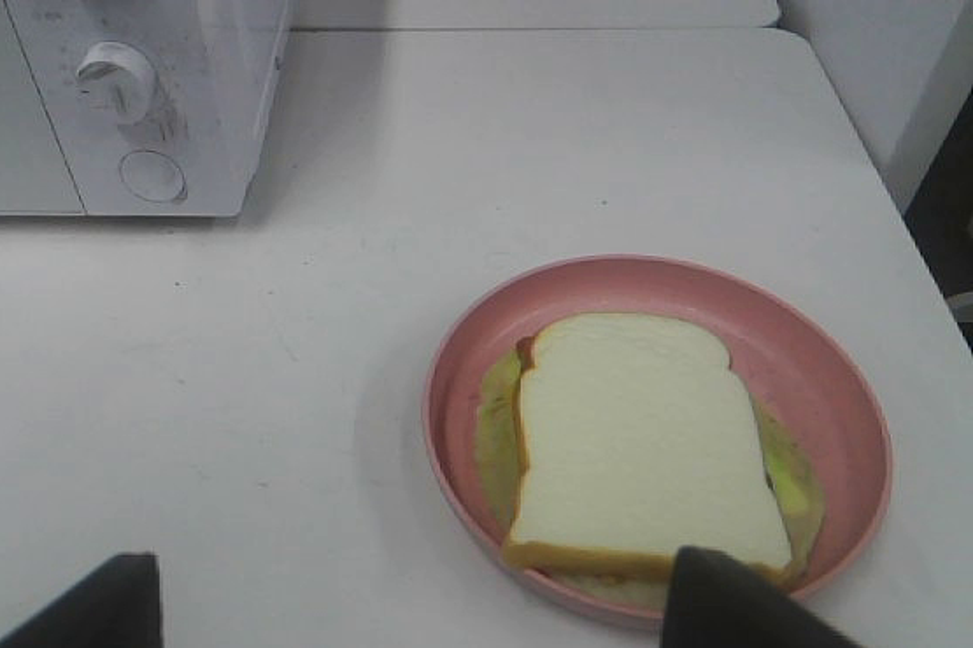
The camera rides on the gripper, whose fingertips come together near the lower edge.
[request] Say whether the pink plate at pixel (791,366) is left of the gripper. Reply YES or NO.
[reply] NO
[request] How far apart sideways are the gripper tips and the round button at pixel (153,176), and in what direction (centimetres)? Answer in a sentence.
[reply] The left-right offset of the round button at pixel (153,176) with respect to the end effector is 13.8 centimeters to the left.
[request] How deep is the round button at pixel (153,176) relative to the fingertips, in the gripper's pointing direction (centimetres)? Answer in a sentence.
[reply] Along the gripper's pointing direction, the round button at pixel (153,176) lies ahead of the fingertips by 41.1 centimeters.
